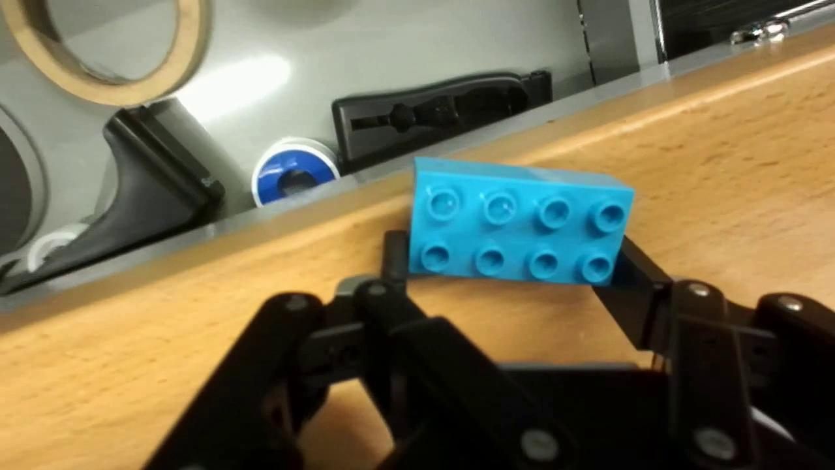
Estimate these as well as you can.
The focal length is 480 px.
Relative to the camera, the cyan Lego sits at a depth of 14.1 cm.
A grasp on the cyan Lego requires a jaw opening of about 3.4 cm.
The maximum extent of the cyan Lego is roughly 6.2 cm.
